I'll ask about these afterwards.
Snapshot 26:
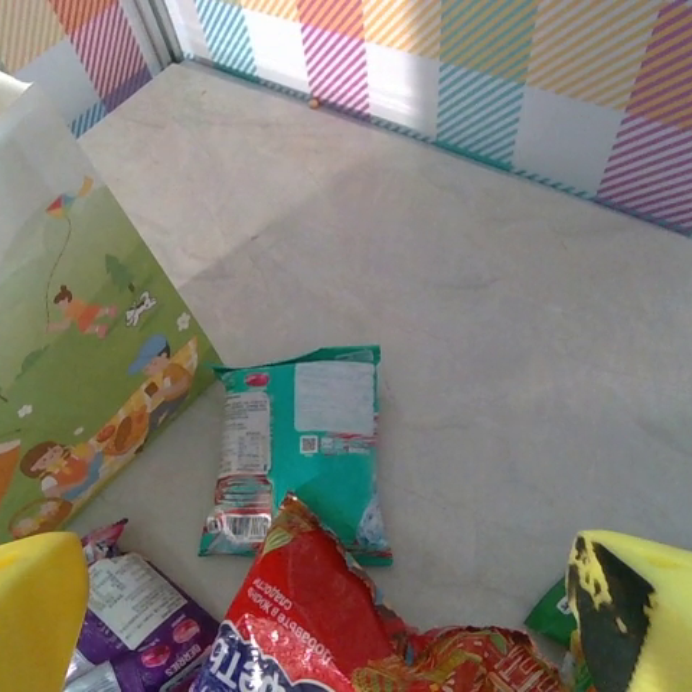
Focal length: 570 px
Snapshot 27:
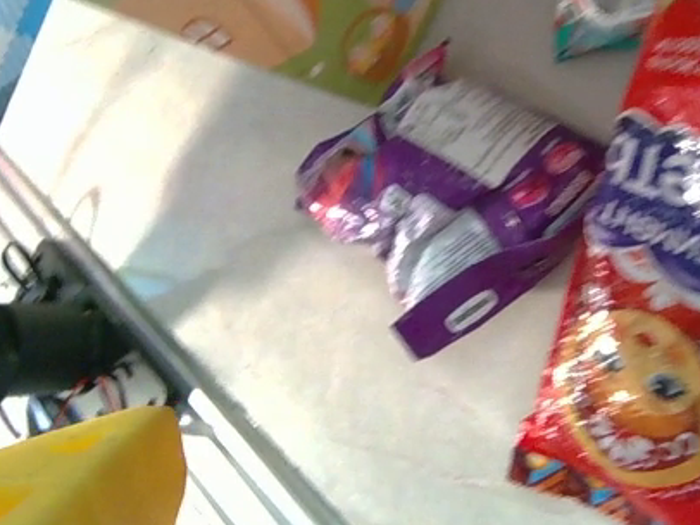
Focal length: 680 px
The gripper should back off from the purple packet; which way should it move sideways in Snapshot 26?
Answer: right
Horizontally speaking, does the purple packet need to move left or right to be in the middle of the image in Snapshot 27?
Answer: left
